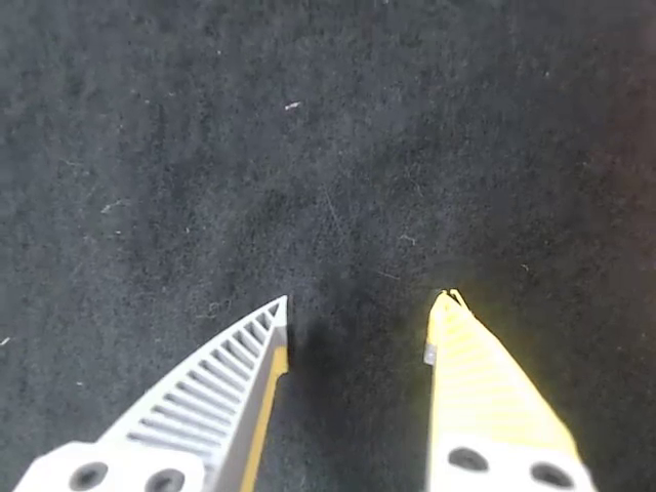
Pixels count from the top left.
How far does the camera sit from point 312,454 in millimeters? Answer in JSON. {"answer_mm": 135}
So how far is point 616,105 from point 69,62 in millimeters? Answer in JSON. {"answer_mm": 164}
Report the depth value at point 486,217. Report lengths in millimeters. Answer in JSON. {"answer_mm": 134}
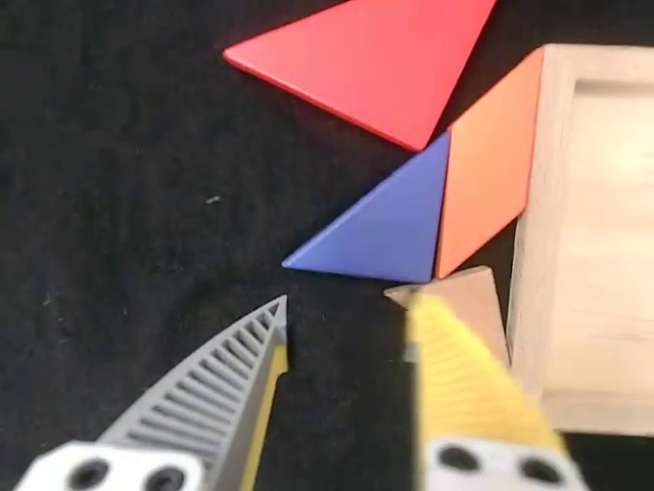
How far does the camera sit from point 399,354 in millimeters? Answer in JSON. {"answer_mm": 157}
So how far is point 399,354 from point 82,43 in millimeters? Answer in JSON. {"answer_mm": 143}
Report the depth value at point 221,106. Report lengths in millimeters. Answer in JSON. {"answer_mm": 149}
